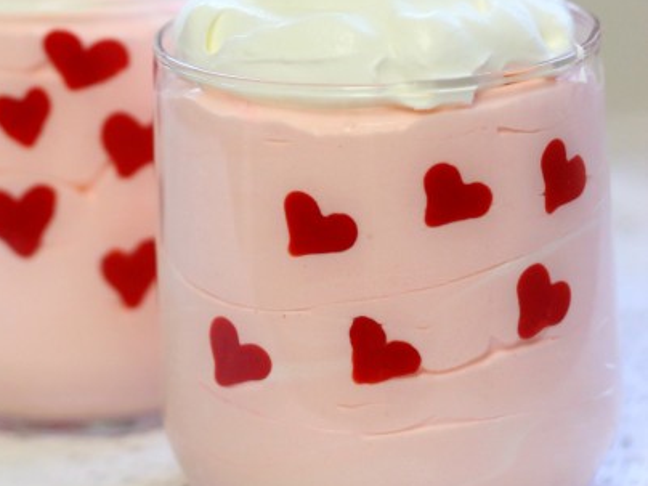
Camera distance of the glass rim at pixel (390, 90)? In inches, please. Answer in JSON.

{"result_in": 18.8}

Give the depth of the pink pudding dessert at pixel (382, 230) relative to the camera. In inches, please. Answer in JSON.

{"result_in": 18.9}

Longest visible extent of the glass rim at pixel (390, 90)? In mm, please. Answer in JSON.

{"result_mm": 70}

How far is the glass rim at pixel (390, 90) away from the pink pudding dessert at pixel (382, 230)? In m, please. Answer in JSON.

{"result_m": 0.023}

